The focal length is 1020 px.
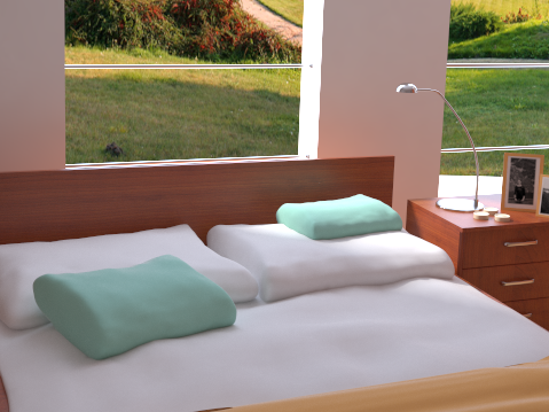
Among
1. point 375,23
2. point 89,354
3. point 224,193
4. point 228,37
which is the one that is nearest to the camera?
point 89,354

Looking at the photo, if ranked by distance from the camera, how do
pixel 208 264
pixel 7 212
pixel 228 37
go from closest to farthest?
pixel 208 264
pixel 7 212
pixel 228 37

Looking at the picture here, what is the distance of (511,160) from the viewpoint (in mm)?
3343

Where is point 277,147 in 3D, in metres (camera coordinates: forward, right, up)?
(5.83, 0.02, 0.34)

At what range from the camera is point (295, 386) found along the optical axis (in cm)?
226

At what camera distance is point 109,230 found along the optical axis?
3.23 metres

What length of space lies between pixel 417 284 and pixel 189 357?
32.4 inches

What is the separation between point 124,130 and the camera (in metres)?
5.56

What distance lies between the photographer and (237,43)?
18.4 ft

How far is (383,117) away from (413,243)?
806 mm

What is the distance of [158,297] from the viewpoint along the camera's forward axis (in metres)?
2.51

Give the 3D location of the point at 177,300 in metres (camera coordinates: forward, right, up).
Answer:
(2.53, -0.24, -0.23)

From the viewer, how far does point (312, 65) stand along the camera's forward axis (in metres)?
3.67

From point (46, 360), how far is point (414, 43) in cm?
194

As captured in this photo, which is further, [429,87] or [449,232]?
[429,87]

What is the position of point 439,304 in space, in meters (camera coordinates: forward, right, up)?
(2.80, 0.46, -0.27)

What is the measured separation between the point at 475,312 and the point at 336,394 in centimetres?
72

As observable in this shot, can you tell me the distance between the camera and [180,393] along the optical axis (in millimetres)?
2223

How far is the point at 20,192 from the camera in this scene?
310 centimetres

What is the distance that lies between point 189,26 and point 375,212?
2688mm

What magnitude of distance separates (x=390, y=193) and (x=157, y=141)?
2369 millimetres

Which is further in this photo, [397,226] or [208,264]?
[397,226]
